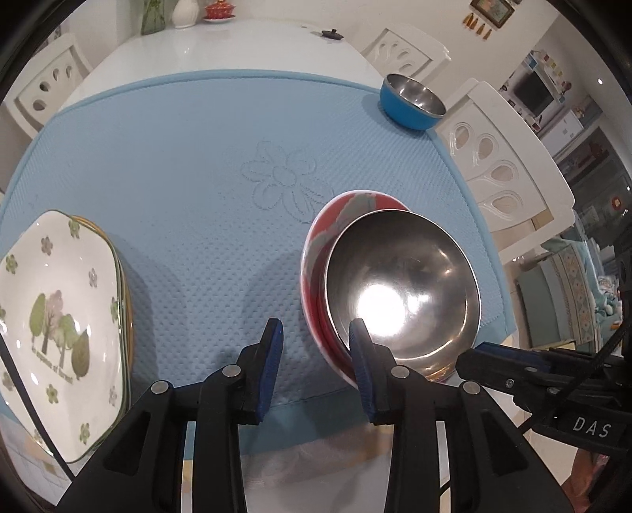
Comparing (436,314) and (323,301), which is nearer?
(323,301)

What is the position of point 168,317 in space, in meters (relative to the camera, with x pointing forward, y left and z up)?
(0.156, 0.109, -0.041)

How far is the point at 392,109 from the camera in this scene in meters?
0.309

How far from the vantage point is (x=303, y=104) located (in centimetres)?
29.0

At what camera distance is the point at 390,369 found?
0.077 m

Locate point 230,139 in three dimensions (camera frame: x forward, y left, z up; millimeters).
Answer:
(232, 91, 137)

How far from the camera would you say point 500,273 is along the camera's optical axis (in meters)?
0.269

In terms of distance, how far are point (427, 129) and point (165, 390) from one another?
1.457 feet

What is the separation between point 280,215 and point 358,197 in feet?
0.284

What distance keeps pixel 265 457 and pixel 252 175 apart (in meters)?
0.249

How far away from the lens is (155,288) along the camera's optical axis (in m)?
0.160

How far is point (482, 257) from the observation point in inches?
10.66

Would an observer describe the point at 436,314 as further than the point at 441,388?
Yes

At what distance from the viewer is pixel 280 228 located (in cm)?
20.9

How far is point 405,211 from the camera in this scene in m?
0.154

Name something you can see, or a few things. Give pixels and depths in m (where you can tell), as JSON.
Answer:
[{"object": "red patterned bowl", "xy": [316, 240], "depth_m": 0.131}, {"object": "white table", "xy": [221, 47]}, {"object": "vase", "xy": [185, 12]}, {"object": "red lidded dish", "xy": [219, 10]}, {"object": "steel bowl", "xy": [402, 284], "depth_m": 0.161}, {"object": "blue mat", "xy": [197, 157], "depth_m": 0.213}]

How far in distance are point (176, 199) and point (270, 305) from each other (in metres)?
0.129

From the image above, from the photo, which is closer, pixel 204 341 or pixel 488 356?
pixel 488 356
